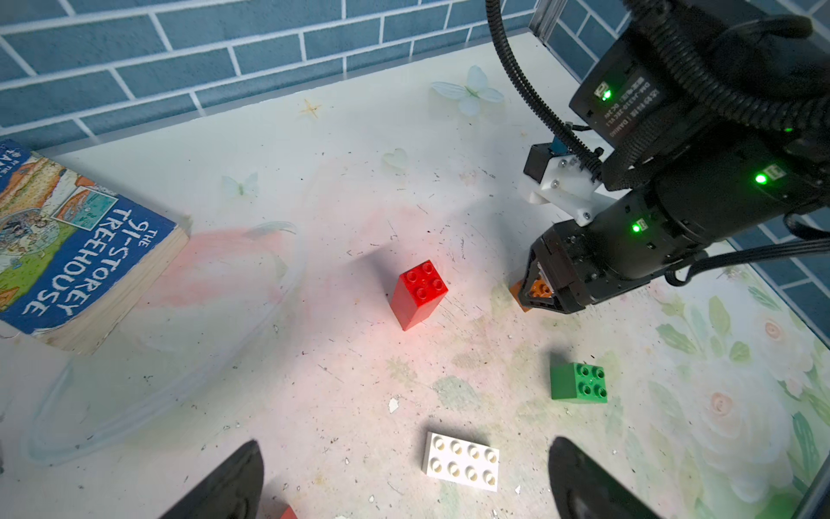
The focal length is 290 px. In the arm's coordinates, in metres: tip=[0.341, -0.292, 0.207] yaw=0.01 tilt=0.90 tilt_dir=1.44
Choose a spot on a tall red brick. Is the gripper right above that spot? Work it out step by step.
Tall red brick: at (418, 295)
Spot straight below the gripper: (369, 426)
Gap right in the image ≈ 0.031 m
Gap up in the image ≈ 0.091 m
Image right, in the arm's axes = (cos(yaw), sin(yaw)) = (cos(0.01), sin(0.01)) = (1.000, 0.010)
Image up, in the arm's axes = (-sin(yaw), cos(yaw)) = (-0.010, 1.000)
Move = gap right × image right + gap up × image up = 0.031 × (1.000, 0.010) + 0.091 × (-0.010, 1.000) = (0.030, 0.091) m
Goal = tip + move = (0.341, -0.292) + (0.030, 0.091) = (0.371, -0.201) m
Distance to move = √(0.030² + 0.091²) = 0.096 m
Lined up (within 0.02 m)? 0.096 ≥ 0.02, so no
